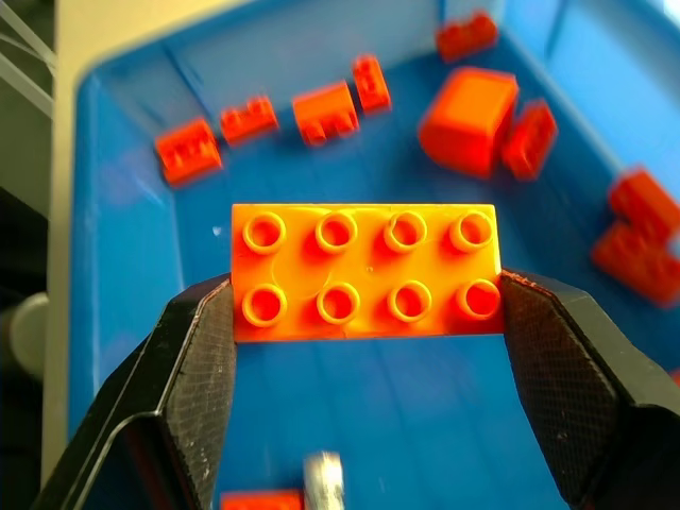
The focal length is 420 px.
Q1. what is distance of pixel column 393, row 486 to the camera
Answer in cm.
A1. roughly 14.7 cm

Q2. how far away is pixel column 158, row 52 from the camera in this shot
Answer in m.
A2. roughly 0.204 m

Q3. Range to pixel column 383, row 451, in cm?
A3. roughly 15.3 cm

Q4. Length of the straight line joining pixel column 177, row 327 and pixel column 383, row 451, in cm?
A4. roughly 11.2 cm

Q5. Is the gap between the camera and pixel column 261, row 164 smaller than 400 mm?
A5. yes

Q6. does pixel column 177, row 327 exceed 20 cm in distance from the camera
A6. no

